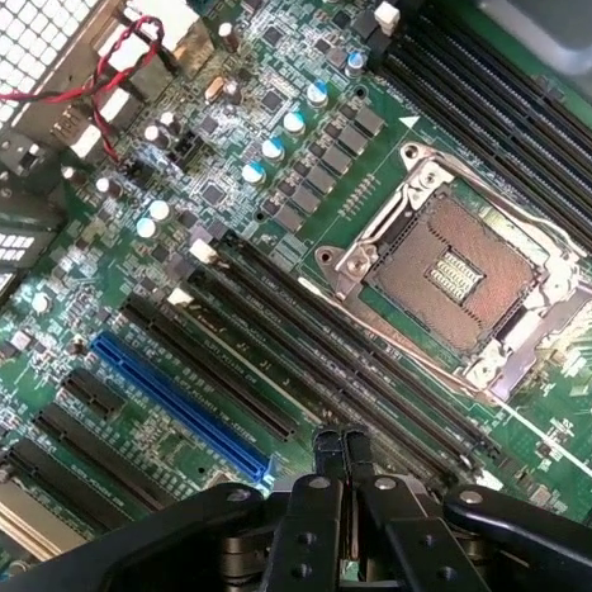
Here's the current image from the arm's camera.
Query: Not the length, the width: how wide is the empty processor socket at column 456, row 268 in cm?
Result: 5.8
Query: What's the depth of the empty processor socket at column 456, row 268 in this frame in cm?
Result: 21.0
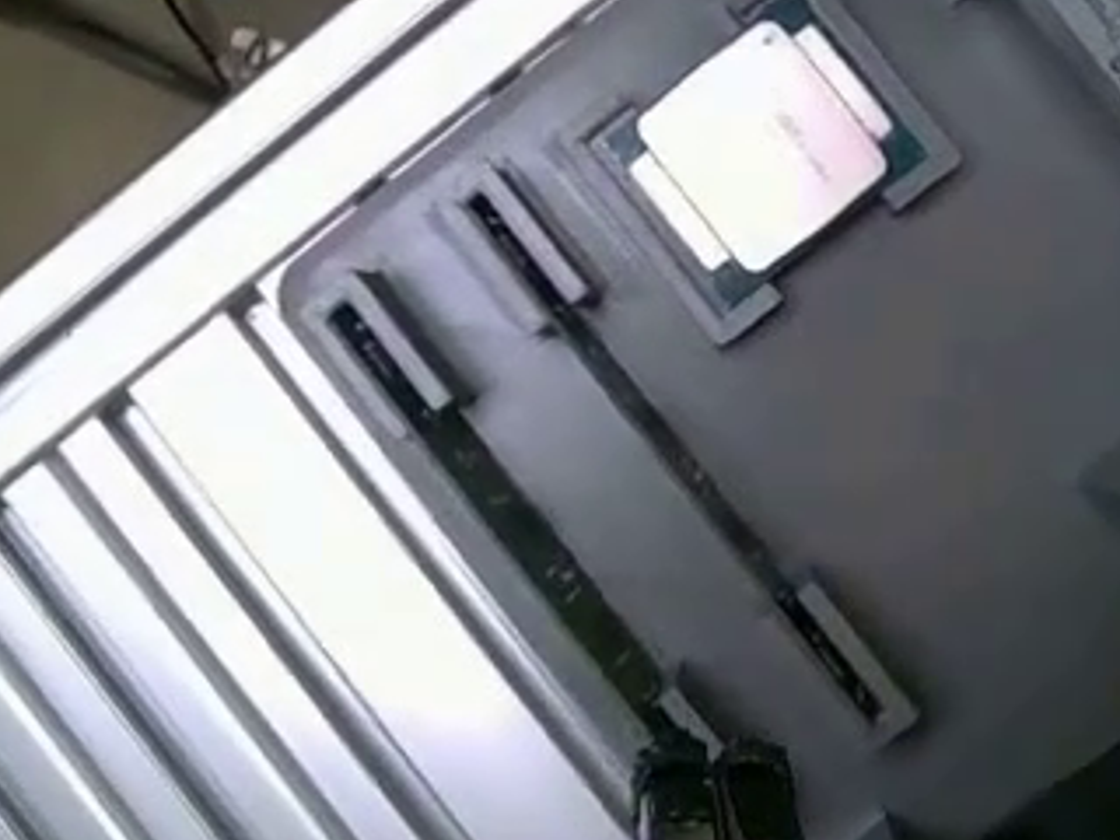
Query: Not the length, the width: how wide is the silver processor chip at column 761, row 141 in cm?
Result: 4.9
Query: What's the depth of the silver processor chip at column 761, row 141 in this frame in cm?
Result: 28.7
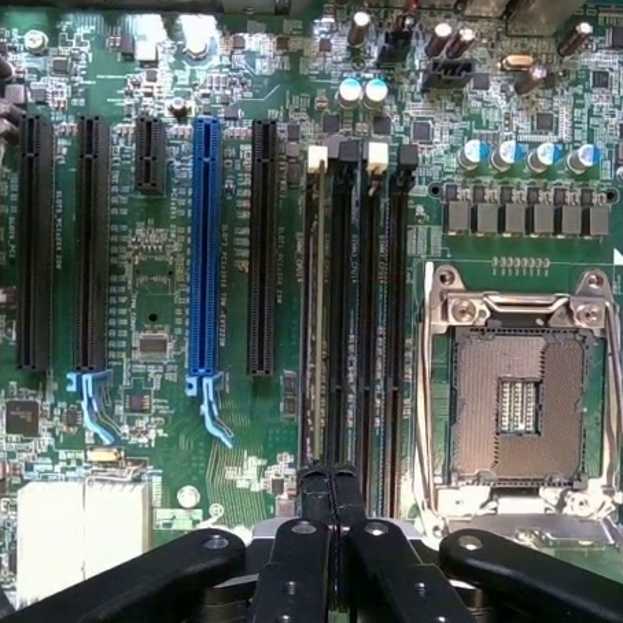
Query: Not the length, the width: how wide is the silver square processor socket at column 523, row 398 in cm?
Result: 4.8
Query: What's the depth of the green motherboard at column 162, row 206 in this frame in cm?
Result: 19.7
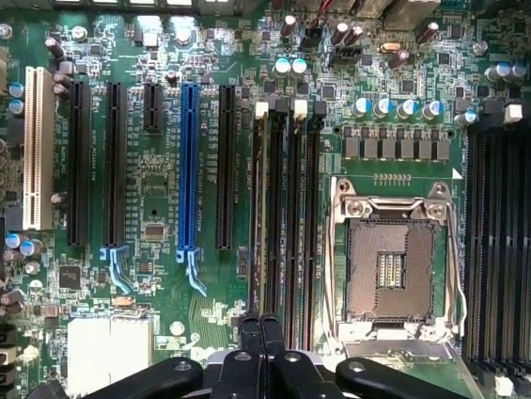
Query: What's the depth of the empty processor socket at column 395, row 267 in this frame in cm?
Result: 21.0
